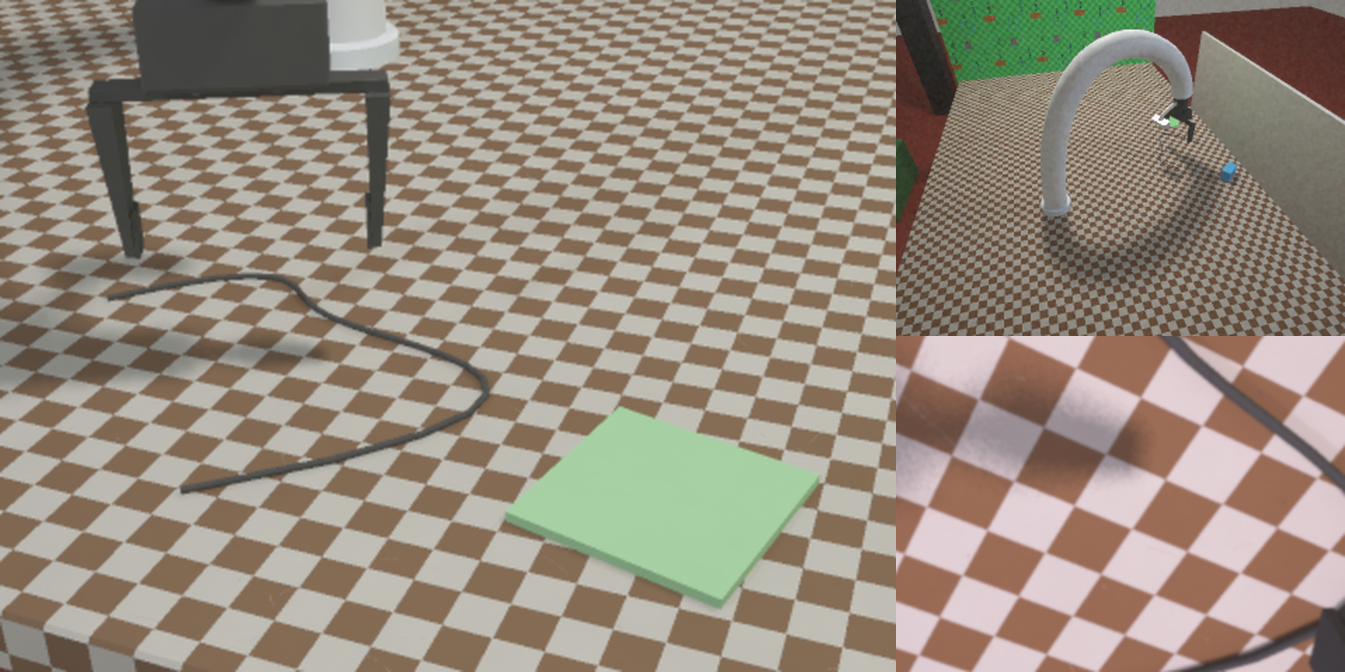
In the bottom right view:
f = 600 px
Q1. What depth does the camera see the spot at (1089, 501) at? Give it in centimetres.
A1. Approx. 17.7 cm

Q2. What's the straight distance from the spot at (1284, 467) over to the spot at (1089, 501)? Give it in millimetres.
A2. Approx. 56 mm

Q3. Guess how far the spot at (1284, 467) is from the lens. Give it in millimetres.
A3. Approx. 178 mm

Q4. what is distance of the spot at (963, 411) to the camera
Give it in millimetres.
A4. Approx. 156 mm

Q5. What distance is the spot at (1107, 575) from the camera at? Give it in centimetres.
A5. Approx. 19.3 cm

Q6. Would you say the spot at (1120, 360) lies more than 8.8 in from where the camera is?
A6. No

